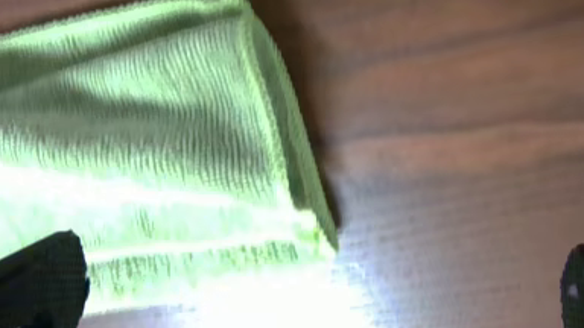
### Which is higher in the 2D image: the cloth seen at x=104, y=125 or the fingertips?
the cloth seen at x=104, y=125

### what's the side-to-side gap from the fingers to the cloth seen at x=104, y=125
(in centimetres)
7.0 centimetres to the left

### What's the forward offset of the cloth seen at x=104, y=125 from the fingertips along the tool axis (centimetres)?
6.8 centimetres

